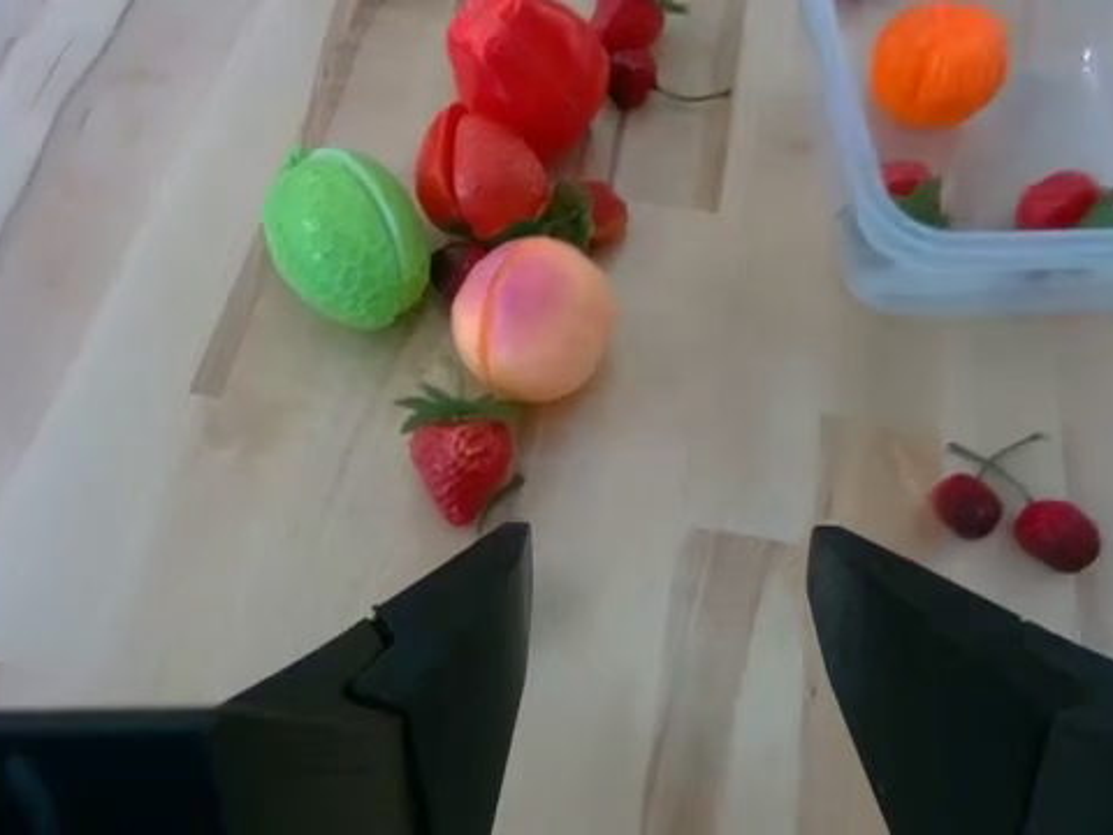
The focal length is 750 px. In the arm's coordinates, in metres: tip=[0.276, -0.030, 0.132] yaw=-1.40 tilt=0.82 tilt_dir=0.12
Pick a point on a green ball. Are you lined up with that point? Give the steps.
Green ball: pixel (346, 237)
Spot straight below the gripper: (615, 688)
Gap right in the picture: about -0.090 m
Gap up in the picture: about 0.130 m
Picture right, in the arm's axes = (cos(yaw), sin(yaw)) = (cos(-1.40), sin(-1.40)) = (0.170, -0.985)
Picture up, in the arm's axes = (-sin(yaw), cos(yaw)) = (0.985, 0.170)
Move = gap right * picture right + gap up * picture up = -0.090 * (0.170, -0.985) + 0.130 * (0.985, 0.170) = (0.113, 0.111) m
Goal = tip + move = (0.276, -0.030) + (0.113, 0.111) = (0.389, 0.081) m
Length of the move = sqrt(0.113^2 + 0.111^2) = 0.158 m
Lined up (within 0.02 m)? 0.158 >= 0.02, so no
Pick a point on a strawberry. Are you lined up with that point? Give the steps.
Strawberry: pixel (457, 453)
Spot straight below the gripper: (615, 688)
Gap right in the picture: about -0.051 m
Gap up in the picture: about 0.065 m
Picture right, in the arm's axes = (cos(yaw), sin(yaw)) = (cos(-1.40), sin(-1.40)) = (0.170, -0.985)
Picture up, in the arm's axes = (-sin(yaw), cos(yaw)) = (0.985, 0.170)
Move = gap right * picture right + gap up * picture up = -0.051 * (0.170, -0.985) + 0.065 * (0.985, 0.170) = (0.055, 0.061) m
Goal = tip + move = (0.276, -0.030) + (0.055, 0.061) = (0.331, 0.031) m
Length of the move = sqrt(0.055^2 + 0.061^2) = 0.082 m
Lined up (within 0.02 m)? 0.082 >= 0.02, so no
